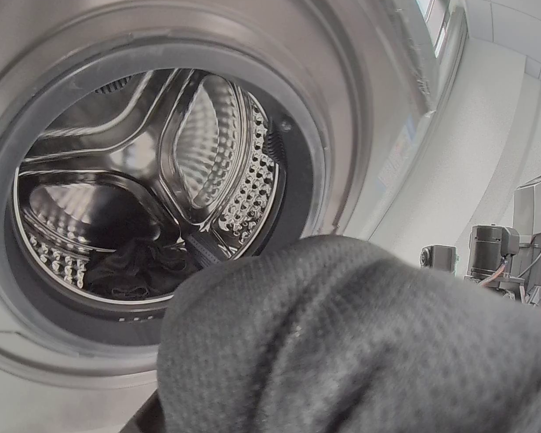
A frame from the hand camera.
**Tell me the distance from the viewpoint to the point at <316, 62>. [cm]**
From the lens, the point at <316, 62> is about 17.0 cm away.

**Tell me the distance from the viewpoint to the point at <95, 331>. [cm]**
From the lens, the point at <95, 331> is about 18.1 cm away.

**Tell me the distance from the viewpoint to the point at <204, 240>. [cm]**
From the lens, the point at <204, 240> is about 50.4 cm away.

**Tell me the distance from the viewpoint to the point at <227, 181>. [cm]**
From the lens, the point at <227, 181> is about 53.8 cm away.

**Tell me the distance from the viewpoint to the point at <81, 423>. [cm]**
From the lens, the point at <81, 423> is about 20.6 cm away.

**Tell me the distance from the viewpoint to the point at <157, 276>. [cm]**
From the lens, the point at <157, 276> is about 34.9 cm away.

